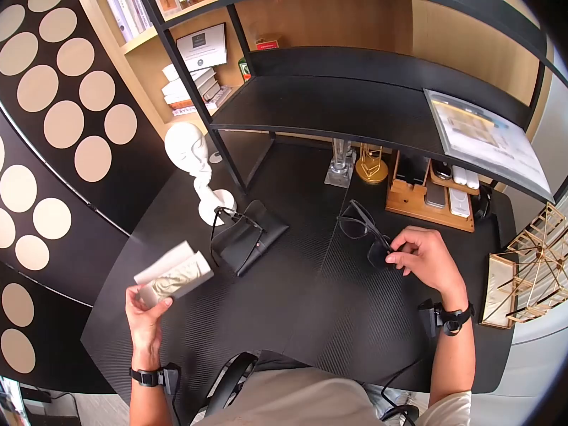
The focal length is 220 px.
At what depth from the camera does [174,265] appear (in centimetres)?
41.5

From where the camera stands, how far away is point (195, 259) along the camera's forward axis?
435 mm

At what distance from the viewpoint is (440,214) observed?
455 mm

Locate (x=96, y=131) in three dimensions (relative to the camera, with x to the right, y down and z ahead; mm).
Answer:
(-589, -264, 458)

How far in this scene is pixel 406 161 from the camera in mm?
638

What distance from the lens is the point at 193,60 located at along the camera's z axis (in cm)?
78.7

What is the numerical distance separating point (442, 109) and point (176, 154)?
553mm

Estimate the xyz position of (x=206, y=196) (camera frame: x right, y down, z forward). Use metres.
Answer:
(-0.188, -0.040, 0.505)

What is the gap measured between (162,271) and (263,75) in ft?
1.771

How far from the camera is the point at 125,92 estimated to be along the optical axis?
535 mm

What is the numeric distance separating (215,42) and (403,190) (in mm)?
956

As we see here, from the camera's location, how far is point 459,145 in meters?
0.248

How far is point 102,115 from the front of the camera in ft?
1.538

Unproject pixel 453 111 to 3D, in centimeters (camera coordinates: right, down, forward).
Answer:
(34.9, -20.0, 30.3)

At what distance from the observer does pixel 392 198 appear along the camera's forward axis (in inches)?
20.05

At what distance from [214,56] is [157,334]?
1.045 metres
